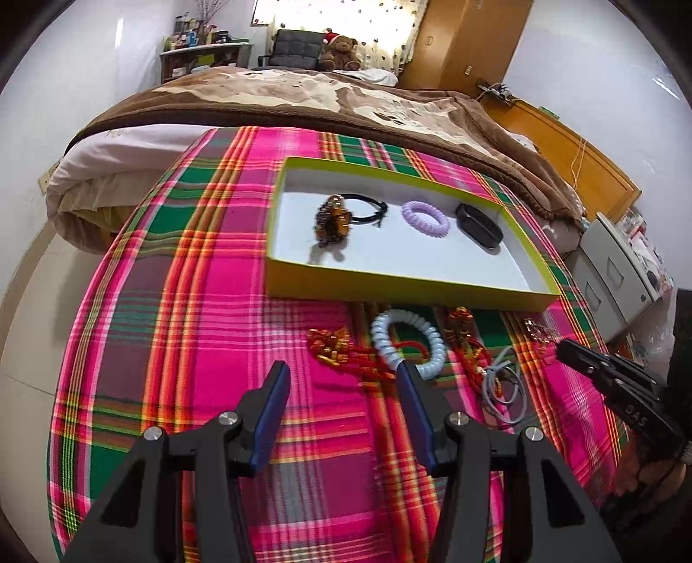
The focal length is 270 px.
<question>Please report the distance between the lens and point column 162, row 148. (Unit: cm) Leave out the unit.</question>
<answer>36.7</answer>
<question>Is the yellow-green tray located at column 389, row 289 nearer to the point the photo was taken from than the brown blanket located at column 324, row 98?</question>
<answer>yes</answer>
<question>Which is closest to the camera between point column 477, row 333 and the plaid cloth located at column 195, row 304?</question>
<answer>plaid cloth located at column 195, row 304</answer>
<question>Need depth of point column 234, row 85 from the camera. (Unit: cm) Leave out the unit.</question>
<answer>69.4</answer>
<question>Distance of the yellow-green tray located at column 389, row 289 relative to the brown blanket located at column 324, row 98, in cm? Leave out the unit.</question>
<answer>95.9</answer>
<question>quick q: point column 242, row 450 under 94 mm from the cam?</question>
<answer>yes</answer>
